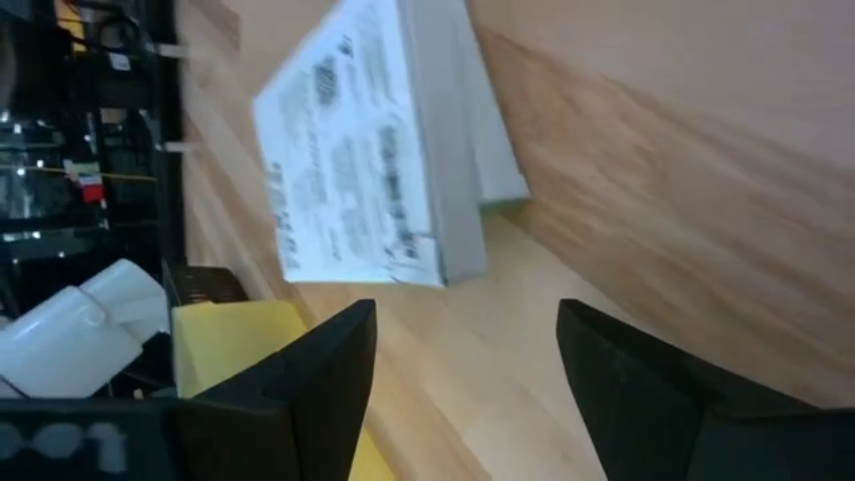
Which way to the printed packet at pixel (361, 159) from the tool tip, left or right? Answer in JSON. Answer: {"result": "left"}
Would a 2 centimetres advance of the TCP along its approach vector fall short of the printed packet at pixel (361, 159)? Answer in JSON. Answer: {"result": true}
